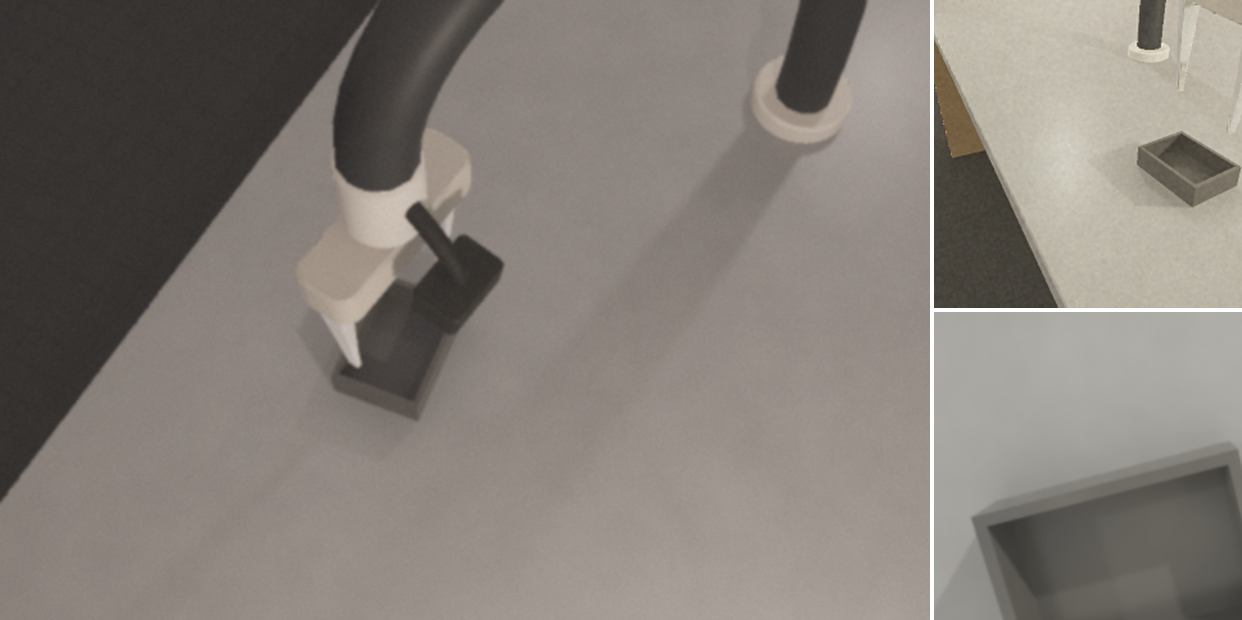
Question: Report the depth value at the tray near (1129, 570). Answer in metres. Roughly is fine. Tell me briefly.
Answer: Roughly 0.22 metres.

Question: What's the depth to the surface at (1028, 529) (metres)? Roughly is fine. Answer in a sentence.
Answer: It's roughly 0.23 metres from the lens.

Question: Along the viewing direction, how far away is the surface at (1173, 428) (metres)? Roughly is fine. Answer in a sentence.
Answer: The camera is 0.21 metres from the surface at (1173, 428).

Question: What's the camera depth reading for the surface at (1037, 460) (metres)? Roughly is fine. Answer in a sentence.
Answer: I'd estimate 0.22 metres.

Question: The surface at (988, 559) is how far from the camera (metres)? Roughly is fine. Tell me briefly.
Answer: Approximately 0.20 metres.

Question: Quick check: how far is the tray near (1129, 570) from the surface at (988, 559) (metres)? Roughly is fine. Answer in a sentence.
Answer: My estimate is 0.06 metres.

